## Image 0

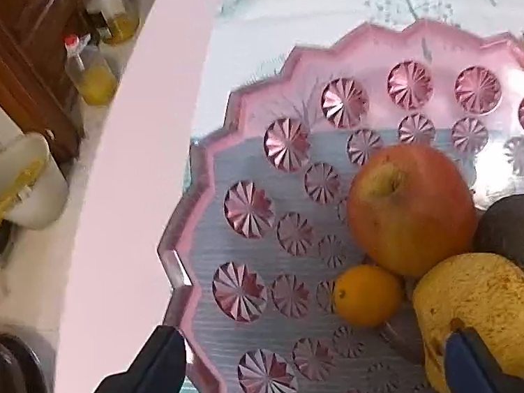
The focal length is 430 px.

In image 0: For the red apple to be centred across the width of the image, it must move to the left.
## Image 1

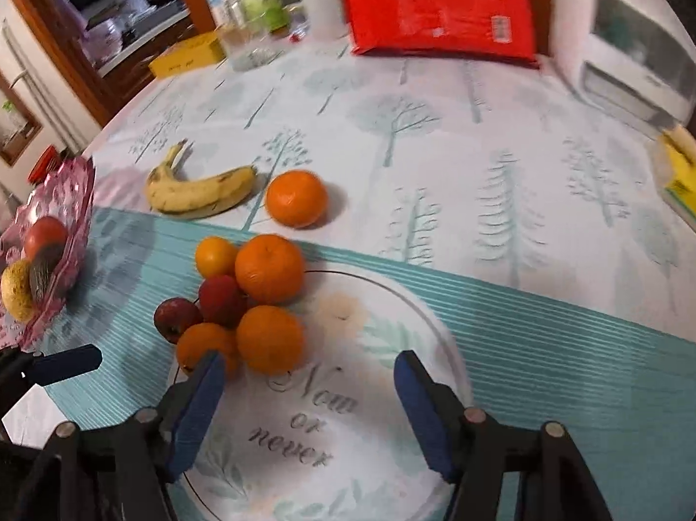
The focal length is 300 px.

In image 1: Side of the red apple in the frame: left.
